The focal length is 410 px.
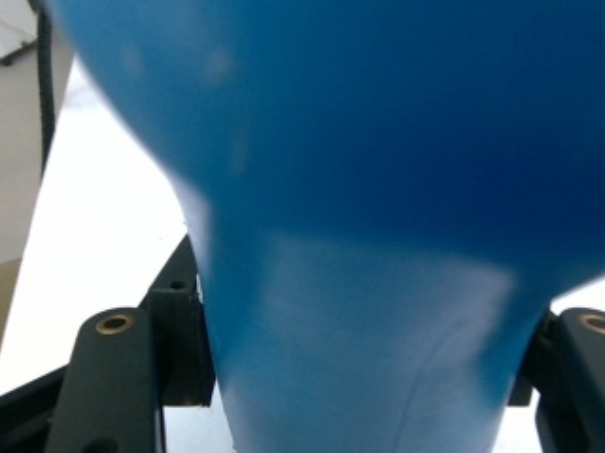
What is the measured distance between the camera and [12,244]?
1.254 metres

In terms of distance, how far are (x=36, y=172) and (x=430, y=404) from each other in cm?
181.4

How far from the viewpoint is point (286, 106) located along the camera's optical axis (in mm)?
40

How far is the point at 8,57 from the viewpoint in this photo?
7.953ft

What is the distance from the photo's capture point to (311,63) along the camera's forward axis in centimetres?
3.8

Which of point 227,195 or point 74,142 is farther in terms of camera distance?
point 74,142

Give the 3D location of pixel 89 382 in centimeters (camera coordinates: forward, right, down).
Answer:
(5.7, -3.0, 2.2)

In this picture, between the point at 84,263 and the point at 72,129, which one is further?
the point at 72,129

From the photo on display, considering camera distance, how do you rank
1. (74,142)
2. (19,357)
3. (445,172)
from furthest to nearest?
(74,142)
(19,357)
(445,172)

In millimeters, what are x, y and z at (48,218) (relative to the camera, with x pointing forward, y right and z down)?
(244, -155, -5)

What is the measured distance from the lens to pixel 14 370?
0.172m

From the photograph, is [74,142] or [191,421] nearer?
[191,421]

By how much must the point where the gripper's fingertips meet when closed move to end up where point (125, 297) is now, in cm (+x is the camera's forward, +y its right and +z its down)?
(8.5, -9.2, 2.8)

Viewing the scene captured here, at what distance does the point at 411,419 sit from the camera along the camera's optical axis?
6.8cm

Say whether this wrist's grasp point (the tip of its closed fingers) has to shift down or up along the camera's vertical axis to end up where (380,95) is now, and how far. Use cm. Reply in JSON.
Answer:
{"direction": "up", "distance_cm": 1.9}

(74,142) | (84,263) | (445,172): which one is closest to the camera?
(445,172)

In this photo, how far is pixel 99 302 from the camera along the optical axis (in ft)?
0.642

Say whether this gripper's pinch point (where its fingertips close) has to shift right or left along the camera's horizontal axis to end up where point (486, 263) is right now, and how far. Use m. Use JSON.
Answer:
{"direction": "right", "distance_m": 0.016}

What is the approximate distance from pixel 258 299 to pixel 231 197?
0.65 inches

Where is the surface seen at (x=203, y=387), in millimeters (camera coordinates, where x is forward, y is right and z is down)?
(80, -20, 32)

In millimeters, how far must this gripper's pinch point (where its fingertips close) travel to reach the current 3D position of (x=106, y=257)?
152

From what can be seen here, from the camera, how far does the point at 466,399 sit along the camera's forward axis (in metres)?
0.068

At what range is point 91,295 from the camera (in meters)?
0.199

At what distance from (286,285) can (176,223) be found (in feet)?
0.636
